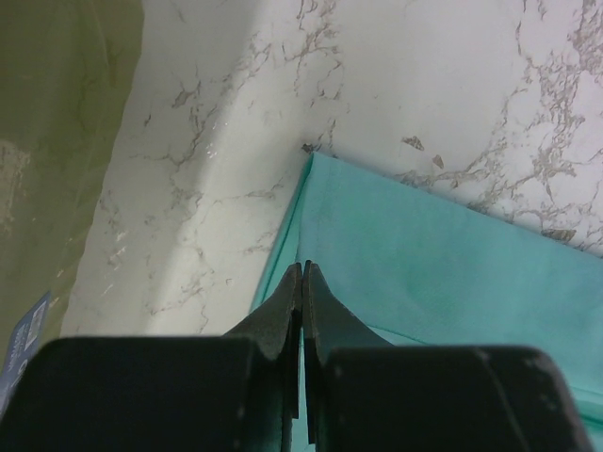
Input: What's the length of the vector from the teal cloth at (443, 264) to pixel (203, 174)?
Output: 0.157 metres
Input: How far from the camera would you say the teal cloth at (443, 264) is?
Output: 0.234 metres
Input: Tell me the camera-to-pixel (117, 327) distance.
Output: 0.226 metres
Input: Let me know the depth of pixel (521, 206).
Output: 0.239 metres
